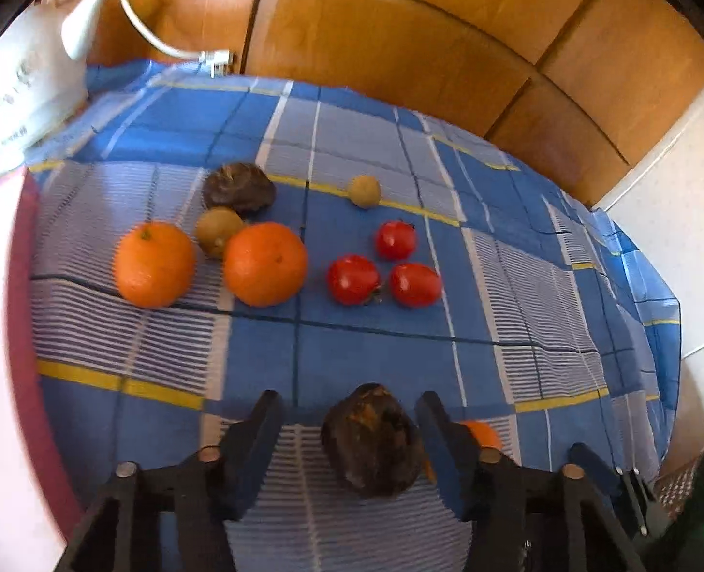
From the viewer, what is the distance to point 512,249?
25.6 centimetres

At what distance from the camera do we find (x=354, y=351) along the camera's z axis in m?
0.148

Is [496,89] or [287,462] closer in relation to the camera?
[287,462]

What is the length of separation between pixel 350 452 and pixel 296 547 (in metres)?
0.052

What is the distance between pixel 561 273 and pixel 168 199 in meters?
0.376

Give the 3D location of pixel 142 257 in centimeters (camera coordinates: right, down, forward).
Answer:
(-8.7, -1.4, 10.2)

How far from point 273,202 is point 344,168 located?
0.074m

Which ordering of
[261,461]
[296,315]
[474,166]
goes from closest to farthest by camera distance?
[261,461] → [296,315] → [474,166]

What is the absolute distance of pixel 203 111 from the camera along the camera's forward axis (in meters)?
0.216

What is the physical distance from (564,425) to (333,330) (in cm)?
19.2

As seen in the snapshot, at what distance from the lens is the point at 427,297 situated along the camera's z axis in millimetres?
167

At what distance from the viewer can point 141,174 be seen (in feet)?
0.519

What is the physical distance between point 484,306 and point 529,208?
0.217 metres

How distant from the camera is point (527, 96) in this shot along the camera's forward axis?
340 mm

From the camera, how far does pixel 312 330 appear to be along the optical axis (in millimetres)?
147

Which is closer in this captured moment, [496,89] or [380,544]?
[380,544]

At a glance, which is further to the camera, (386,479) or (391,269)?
(391,269)

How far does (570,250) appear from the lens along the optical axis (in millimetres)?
293

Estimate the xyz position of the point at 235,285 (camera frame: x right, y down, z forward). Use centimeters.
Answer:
(-5.1, -0.1, 12.3)

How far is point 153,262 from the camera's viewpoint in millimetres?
104

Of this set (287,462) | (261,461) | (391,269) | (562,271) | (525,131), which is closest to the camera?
(261,461)

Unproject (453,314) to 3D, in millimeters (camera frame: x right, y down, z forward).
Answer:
(66, 18, 186)

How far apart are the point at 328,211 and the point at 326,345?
9.5cm
